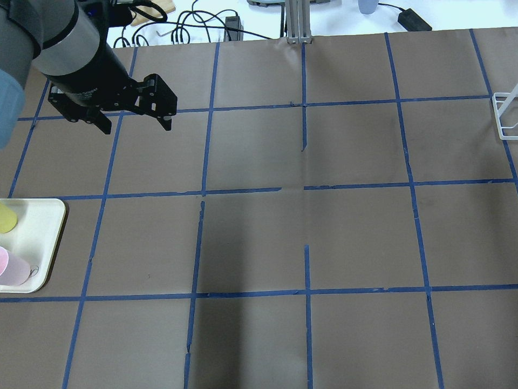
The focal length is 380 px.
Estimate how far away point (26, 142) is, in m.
0.983
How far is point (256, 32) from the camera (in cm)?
119.4
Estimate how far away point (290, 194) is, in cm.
87.8
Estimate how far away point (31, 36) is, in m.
0.302
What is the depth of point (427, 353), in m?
0.725
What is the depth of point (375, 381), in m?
0.710
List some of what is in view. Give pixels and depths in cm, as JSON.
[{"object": "aluminium frame post", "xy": [298, 14], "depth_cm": 97.6}, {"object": "blue cup on desk", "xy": [367, 7], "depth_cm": 119.1}, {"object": "cream plastic tray", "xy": [35, 234], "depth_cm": 86.9}, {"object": "black power adapter", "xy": [408, 19], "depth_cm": 116.6}]
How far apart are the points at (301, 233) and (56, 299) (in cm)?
54.2
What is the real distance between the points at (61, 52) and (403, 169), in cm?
71.8
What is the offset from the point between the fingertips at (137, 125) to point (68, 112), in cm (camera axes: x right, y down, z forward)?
-6.5, -0.6, -6.4
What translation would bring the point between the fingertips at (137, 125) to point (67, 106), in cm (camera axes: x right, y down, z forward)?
-6.1, -1.2, -7.1
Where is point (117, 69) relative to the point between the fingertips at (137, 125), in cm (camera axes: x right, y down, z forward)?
3.1, -4.2, -12.8
